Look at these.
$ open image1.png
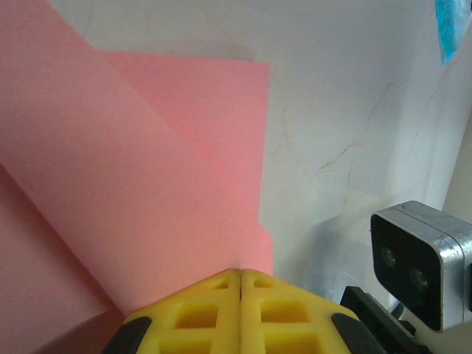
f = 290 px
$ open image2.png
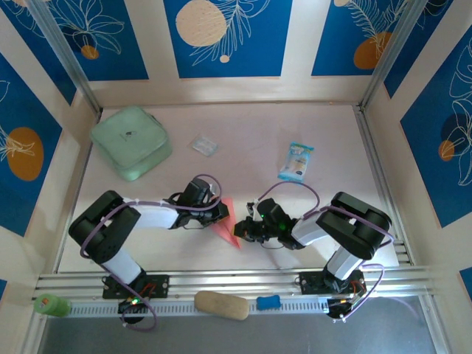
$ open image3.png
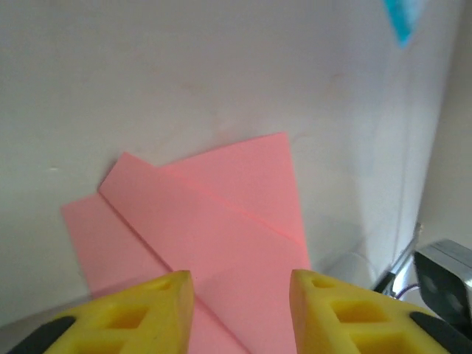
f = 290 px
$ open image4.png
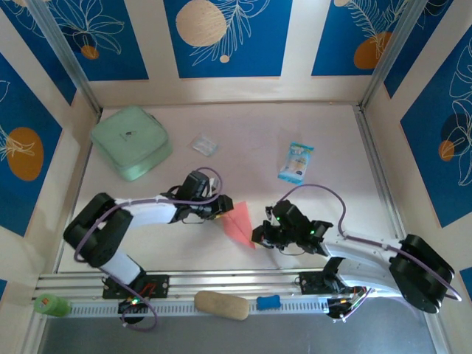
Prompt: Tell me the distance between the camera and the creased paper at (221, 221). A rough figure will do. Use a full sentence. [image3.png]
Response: From where the picture was taken, the creased paper at (221, 221) is about 0.14 meters away.

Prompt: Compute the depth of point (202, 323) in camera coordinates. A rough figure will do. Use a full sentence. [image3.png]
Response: The photo places point (202, 323) at a depth of 0.14 meters.

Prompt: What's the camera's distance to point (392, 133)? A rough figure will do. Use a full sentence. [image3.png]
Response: Along the camera's viewing axis, point (392, 133) is 0.31 meters out.

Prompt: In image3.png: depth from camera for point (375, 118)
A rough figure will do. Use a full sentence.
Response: Measured from the camera, point (375, 118) is 0.26 meters away.

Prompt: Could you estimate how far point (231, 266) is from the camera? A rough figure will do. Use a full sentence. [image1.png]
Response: Measured from the camera, point (231, 266) is 0.09 meters away.

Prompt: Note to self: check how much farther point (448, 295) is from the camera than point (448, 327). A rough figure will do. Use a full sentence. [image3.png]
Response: How much farther point (448, 295) is than point (448, 327) from the camera: 0.11 meters.

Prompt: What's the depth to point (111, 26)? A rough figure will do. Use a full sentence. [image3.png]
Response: The camera depth at point (111, 26) is 0.08 meters.

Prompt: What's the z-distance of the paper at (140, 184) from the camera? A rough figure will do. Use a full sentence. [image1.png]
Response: The paper at (140, 184) appears at a camera distance of 0.06 meters.

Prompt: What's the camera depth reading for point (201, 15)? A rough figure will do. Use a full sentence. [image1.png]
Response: Along the camera's viewing axis, point (201, 15) is 0.07 meters out.

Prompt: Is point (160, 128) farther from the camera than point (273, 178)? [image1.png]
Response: no

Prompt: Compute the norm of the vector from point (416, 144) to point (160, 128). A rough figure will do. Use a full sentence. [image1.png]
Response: Between point (416, 144) and point (160, 128), the distance is 0.27 meters.

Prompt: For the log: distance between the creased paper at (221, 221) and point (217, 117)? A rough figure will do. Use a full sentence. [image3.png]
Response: The Euclidean distance from the creased paper at (221, 221) to point (217, 117) measures 0.05 meters.

